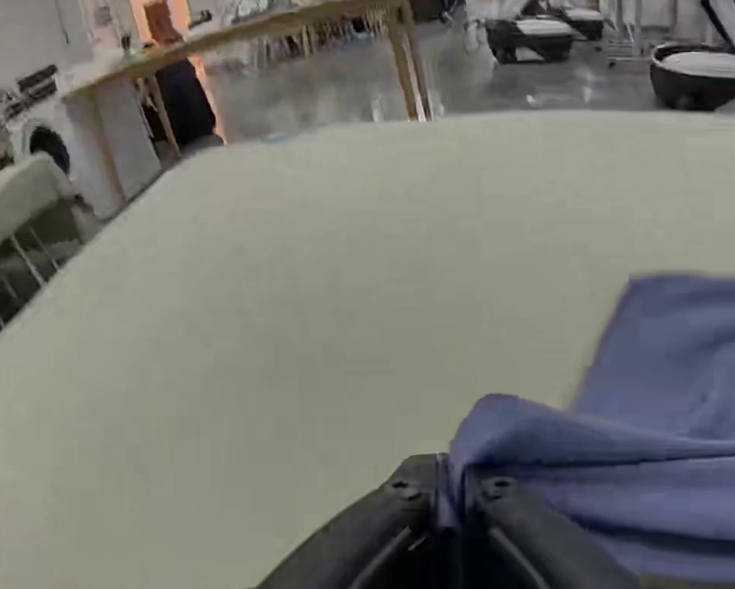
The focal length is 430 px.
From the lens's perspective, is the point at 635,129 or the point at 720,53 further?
the point at 720,53

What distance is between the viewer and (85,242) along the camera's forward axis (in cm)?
158.6

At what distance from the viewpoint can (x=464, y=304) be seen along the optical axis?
1.248 ft

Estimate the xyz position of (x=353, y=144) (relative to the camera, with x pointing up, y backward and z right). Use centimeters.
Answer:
(28.1, -78.8, -3.2)

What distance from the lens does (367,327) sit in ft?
1.270

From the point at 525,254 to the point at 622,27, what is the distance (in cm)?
424.4

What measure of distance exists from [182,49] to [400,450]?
183.7 cm

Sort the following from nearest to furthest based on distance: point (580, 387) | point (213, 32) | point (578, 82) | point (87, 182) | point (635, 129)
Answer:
1. point (580, 387)
2. point (635, 129)
3. point (213, 32)
4. point (87, 182)
5. point (578, 82)

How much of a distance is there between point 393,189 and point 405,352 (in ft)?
1.035

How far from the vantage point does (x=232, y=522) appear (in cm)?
26.5

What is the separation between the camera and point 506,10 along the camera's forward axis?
2.849 metres

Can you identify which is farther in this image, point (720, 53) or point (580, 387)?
point (720, 53)

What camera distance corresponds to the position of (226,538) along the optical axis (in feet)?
0.839

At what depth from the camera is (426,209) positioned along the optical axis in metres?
0.535

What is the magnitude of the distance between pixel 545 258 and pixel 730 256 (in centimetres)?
20.3

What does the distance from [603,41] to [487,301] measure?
176.86 inches

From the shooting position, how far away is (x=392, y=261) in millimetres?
459

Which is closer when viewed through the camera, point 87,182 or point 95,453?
point 95,453

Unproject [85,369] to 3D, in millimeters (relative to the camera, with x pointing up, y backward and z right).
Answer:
(-88, -439, -328)

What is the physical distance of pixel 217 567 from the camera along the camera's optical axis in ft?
0.788

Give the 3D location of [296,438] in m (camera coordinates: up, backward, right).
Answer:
(-0.106, -0.310, -0.055)

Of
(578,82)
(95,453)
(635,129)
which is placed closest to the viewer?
(95,453)

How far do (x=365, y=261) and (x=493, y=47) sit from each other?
3.332 meters
